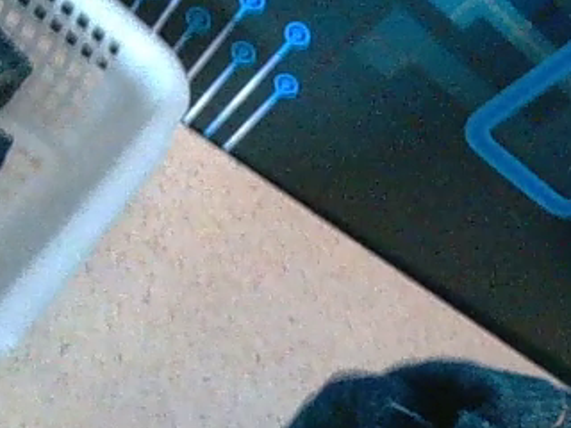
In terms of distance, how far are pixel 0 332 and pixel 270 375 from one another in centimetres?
22.9

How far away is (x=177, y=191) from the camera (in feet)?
1.688

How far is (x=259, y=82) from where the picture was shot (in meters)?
0.508

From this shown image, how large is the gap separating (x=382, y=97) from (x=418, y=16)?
2.66 inches

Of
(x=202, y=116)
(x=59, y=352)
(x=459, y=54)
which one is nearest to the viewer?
(x=59, y=352)

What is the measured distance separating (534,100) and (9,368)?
36.7cm

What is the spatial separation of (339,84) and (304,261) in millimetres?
144

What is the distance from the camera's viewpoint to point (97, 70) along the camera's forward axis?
428mm

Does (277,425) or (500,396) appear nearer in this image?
(500,396)

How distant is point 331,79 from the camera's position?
0.492 m

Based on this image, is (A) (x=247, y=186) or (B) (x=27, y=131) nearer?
(B) (x=27, y=131)

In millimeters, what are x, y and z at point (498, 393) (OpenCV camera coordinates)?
(25, 21, 77)

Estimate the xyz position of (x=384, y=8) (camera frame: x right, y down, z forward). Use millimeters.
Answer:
(63, -130, 443)

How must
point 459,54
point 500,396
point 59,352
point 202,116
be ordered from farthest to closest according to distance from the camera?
1. point 202,116
2. point 459,54
3. point 59,352
4. point 500,396

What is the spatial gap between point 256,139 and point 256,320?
0.462ft

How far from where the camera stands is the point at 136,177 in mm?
369

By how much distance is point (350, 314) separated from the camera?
55.6 cm

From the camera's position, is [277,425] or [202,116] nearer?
[277,425]

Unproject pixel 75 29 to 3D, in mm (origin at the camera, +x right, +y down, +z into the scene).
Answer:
(-117, -104, 416)

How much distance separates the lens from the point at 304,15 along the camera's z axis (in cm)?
46.1

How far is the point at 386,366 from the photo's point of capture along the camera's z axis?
1.814ft

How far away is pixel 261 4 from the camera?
0.463 meters

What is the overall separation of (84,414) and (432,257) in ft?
1.061
